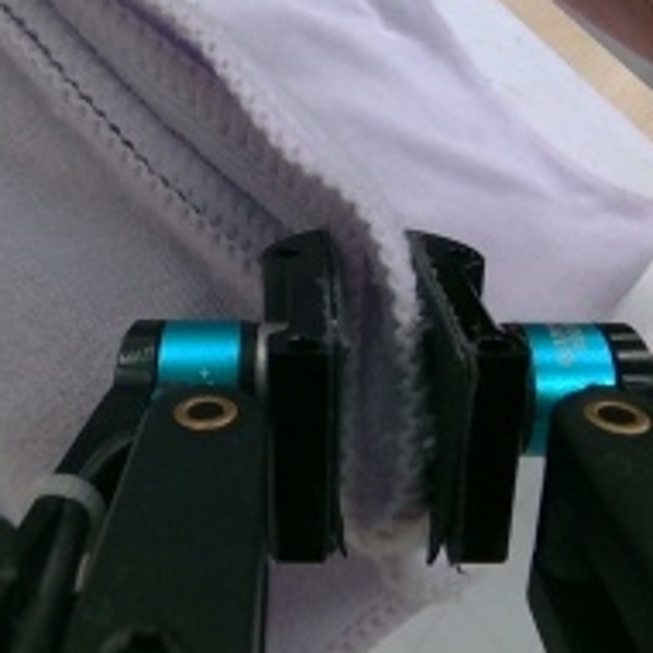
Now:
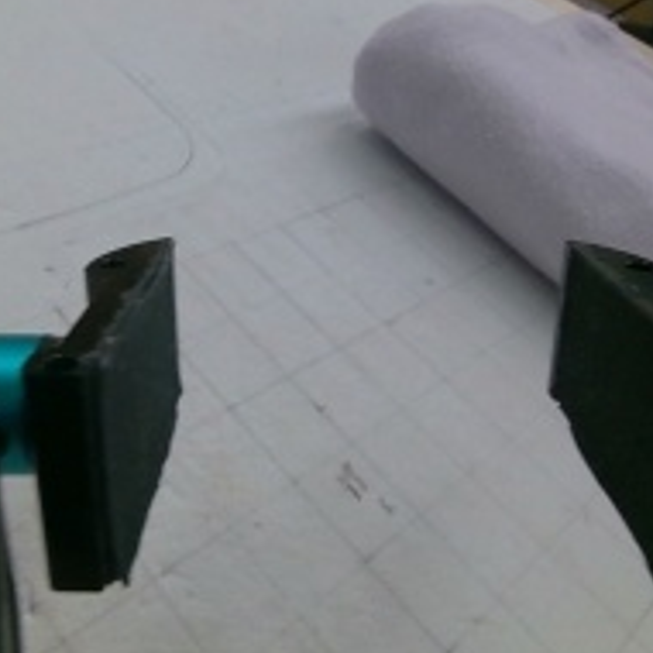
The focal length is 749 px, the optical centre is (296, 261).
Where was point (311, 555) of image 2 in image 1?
out of view
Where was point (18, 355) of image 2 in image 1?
on the gripper
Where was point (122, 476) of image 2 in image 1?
on the gripper
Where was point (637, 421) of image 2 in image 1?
on the gripper
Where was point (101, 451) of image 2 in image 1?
on the gripper
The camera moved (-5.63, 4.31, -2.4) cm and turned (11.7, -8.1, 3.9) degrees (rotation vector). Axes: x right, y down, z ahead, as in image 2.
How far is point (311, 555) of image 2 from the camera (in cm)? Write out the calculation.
Match in image 1: out of view, so can't triangulate
Estimated depth ≈ 15.9 cm
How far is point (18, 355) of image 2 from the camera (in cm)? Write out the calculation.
Match in image 1: it moves with the camera, so can't triangulate
Estimated depth ≈ 8.2 cm
